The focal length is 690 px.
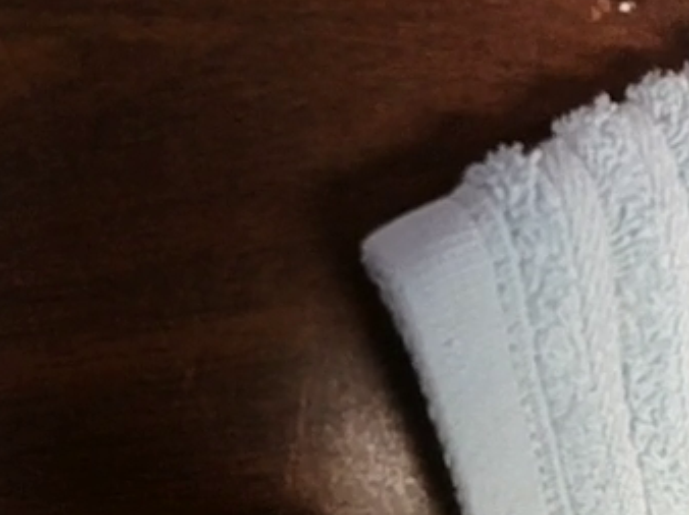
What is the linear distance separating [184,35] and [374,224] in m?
0.033

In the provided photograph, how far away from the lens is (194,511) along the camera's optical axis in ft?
0.281

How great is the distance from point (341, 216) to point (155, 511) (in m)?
0.046

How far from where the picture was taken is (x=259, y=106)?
3.15 inches

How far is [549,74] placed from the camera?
90 mm

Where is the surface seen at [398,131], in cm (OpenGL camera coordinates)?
(0.7, 1.6, -8.5)

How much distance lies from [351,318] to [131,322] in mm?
28

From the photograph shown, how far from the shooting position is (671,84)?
0.090m

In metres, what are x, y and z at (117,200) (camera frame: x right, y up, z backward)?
(-0.027, 0.007, -0.077)

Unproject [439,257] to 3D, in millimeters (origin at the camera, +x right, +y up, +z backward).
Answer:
(11, 0, -80)

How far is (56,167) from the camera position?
0.244ft

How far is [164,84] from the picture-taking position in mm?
76

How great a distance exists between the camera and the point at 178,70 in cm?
7.7

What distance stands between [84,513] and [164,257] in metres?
0.036

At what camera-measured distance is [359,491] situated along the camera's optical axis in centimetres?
9.2

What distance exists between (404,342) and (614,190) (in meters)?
0.035

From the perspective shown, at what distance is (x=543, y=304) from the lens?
0.278 feet

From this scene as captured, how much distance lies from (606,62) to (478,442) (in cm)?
5.7
